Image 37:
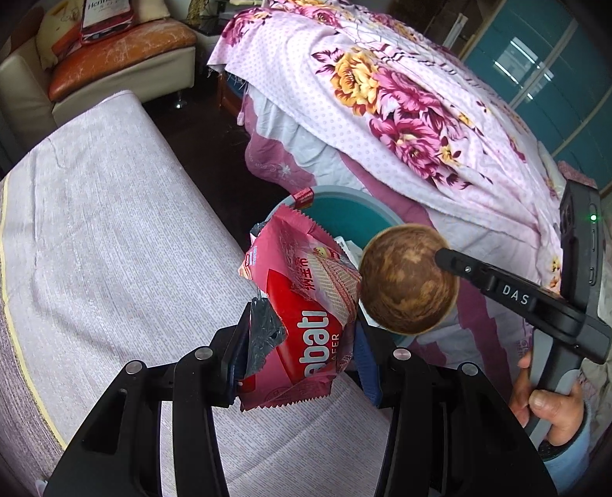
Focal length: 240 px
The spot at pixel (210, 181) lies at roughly 82.7cm from the camera.
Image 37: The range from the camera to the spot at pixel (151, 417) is 4.9cm.
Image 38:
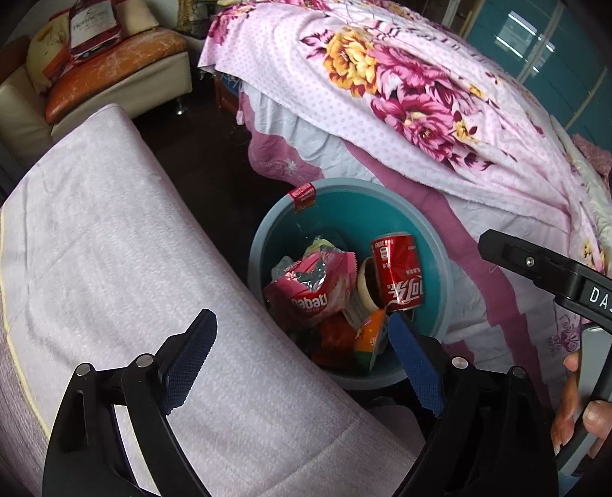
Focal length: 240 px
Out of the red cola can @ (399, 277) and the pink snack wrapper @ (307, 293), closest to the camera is the pink snack wrapper.
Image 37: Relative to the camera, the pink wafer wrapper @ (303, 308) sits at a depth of 9.3cm.
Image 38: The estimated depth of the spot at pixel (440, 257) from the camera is 26.6cm.
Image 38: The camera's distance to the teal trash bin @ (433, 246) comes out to 27.2cm.
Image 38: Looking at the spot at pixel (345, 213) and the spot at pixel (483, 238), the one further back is the spot at pixel (345, 213).
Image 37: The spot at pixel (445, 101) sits 29.6cm from the camera.
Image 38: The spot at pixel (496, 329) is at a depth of 30.4cm.
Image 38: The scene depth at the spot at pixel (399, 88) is 23.7cm.
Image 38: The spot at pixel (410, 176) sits 27.3cm from the camera.
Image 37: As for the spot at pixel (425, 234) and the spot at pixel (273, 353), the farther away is the spot at pixel (425, 234).
